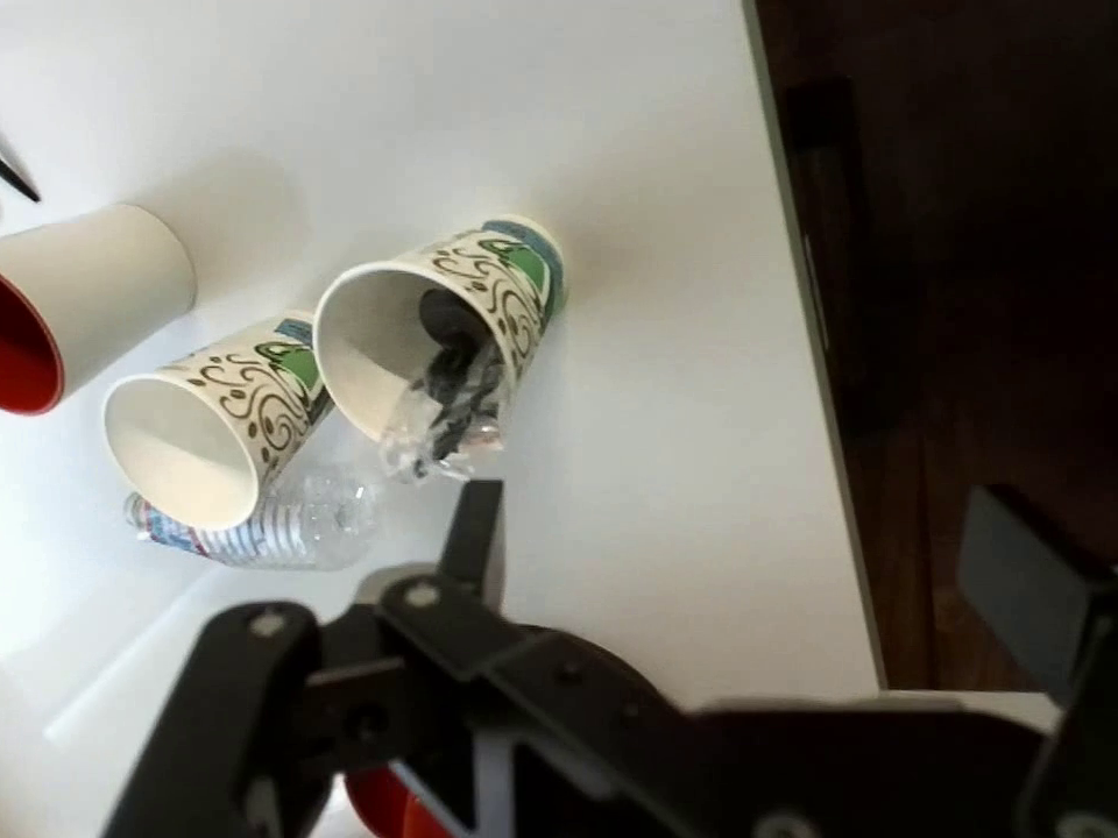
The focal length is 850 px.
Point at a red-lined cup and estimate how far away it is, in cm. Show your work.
Location: (37, 300)
Endpoints: (37, 228), (80, 385)
Span in pixels = √((80 − 37)² + (385 − 228)²) = 163 px
Actual span ≈ 8.2 cm
Depth = focal length × actual span / span in pixels = 850 × 8.2 / 163 = 42.8 cm
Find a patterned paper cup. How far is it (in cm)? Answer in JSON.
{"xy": [255, 414], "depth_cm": 40.6}
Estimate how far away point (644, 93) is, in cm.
37.1
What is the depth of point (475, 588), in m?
0.126
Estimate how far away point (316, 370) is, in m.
0.453
